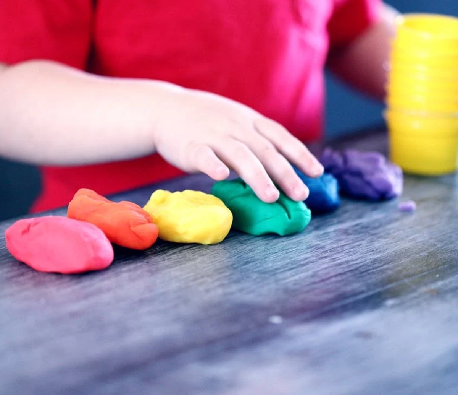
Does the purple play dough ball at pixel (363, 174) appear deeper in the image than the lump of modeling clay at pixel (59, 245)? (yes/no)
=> Yes
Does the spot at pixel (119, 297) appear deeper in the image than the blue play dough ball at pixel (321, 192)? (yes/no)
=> No
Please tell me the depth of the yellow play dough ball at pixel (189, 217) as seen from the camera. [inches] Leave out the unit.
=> 25.0
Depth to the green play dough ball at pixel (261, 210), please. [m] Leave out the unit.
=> 0.654
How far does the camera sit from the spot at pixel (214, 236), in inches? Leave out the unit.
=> 25.1
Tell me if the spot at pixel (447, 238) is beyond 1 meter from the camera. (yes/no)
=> No
